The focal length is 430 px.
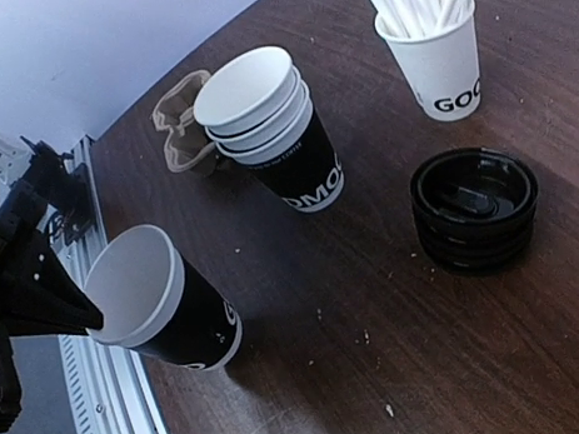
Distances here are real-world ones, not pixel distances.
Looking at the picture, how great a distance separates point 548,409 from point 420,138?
270 mm

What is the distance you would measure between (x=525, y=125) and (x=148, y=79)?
2.384 feet

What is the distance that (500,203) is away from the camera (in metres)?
0.284

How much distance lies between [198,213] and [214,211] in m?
0.026

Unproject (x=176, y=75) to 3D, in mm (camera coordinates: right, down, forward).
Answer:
(-213, -265, 753)

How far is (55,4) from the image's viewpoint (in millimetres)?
644

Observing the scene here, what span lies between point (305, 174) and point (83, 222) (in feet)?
1.410

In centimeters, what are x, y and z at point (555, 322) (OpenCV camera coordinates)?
(18.4, 7.1, 24.7)

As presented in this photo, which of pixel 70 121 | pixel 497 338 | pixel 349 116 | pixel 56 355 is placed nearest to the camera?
pixel 497 338

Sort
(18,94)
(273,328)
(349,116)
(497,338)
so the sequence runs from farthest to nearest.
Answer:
(18,94) > (349,116) > (273,328) > (497,338)

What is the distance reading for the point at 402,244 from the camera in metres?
0.343

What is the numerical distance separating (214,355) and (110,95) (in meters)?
0.682

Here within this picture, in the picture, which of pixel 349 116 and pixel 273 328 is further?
pixel 349 116

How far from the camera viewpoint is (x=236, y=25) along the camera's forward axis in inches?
29.60

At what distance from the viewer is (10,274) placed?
20.6cm

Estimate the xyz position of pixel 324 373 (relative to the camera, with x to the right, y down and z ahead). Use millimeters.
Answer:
(26, 121, 314)

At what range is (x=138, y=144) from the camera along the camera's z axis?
673mm

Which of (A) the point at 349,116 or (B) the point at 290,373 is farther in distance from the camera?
(A) the point at 349,116

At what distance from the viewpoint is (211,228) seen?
468 millimetres

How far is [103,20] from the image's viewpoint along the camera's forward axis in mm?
708

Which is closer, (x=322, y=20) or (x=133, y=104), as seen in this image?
(x=322, y=20)

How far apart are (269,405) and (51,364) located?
353 millimetres

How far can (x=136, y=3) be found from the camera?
0.719 m
